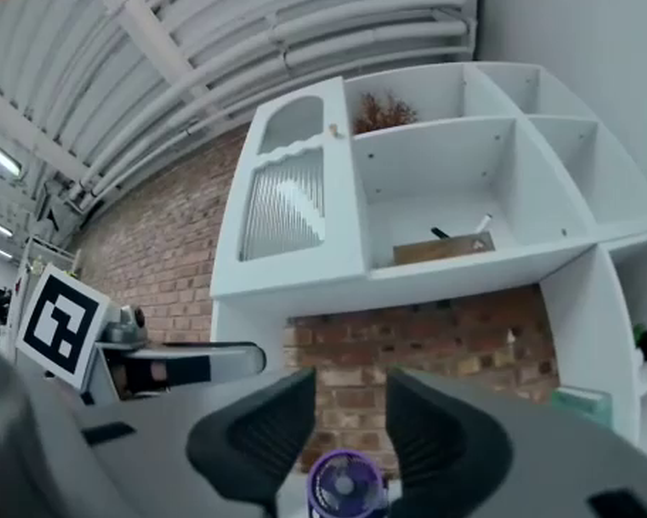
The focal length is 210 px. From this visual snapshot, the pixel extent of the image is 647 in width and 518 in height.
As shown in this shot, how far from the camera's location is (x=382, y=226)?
59.4 cm

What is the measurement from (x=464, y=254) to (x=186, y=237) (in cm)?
117.5

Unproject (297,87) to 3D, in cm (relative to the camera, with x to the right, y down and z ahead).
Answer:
(-18.0, -102.6, 109.2)

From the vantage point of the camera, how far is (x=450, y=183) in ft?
1.74

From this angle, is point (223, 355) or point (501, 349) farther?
point (501, 349)

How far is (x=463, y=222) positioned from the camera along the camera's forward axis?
513mm

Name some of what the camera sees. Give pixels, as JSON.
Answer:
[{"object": "purple fan", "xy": [344, 488]}]

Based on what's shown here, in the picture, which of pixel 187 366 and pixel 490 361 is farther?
pixel 490 361

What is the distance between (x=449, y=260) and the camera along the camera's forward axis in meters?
0.28

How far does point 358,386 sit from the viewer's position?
20.45 inches

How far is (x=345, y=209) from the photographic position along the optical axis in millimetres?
350

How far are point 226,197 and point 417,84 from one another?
945 millimetres

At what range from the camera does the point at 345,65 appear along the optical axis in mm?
955

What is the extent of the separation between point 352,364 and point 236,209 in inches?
19.10

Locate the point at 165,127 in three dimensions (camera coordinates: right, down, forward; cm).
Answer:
(-112.7, -90.9, 120.6)

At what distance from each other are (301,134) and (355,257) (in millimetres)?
393

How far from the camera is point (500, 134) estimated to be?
0.36 metres

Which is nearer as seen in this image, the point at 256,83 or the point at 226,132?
the point at 256,83
